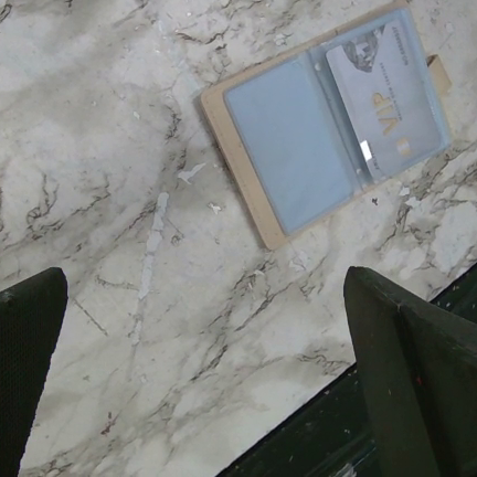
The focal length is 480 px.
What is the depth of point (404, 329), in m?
0.102
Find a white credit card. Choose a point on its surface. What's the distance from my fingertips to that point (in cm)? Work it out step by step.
Where the fingertips would meet: pixel (205, 277), depth ~ 14.9 cm
White credit card: pixel (378, 73), depth ~ 29.8 cm
Ahead = object depth - fingertip depth = 29.8 - 14.9 = 14.9 cm
Right of the fingertips ~ 10.1 cm
Down from the fingertips ~ -10.9 cm
Total distance = sqrt(ahead**2 + right**2 + down**2) = sqrt(14.9**2 + 10.1**2 + (-10.9)**2) = 21.0 cm
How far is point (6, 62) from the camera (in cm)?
24.1
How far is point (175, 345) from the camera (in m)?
0.289
